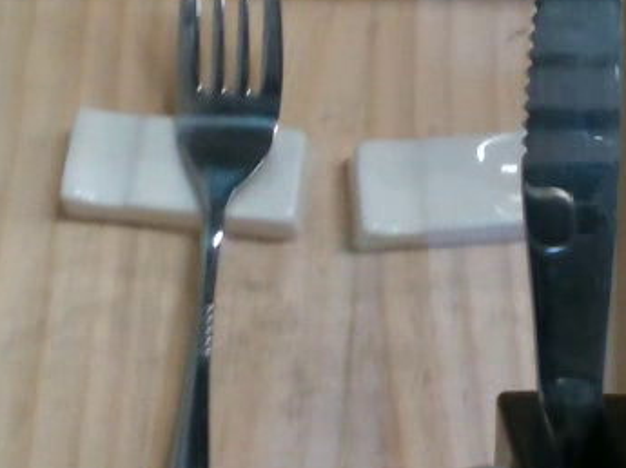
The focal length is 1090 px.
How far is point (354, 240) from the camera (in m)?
0.344
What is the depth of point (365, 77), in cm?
35.9
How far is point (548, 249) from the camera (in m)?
0.170
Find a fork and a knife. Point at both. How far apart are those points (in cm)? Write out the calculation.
Fork: pixel (227, 124), depth ≈ 33.7 cm
Knife: pixel (577, 24), depth ≈ 16.4 cm
Offset in the image plane ≈ 7.5 cm
Depth offset = 33.7 - 16.4 = 17.3 cm
Total distance = √(offset in the image plane² + depth offset²) = √(7.5² + 17.3²) = 18.9 cm
